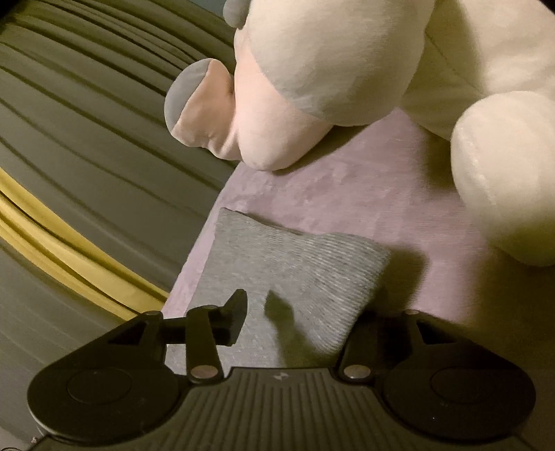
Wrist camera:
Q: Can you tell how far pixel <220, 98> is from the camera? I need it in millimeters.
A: The depth is 240 mm.
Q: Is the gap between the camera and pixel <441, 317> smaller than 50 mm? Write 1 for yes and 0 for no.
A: 0
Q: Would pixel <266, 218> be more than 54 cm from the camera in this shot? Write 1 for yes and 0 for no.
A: 0
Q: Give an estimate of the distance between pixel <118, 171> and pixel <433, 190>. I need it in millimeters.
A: About 1230 mm, straight-line.
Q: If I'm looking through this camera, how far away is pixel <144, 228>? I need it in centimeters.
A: That's 110.4 cm.
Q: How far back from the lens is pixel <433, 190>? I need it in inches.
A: About 5.0 in from the camera.
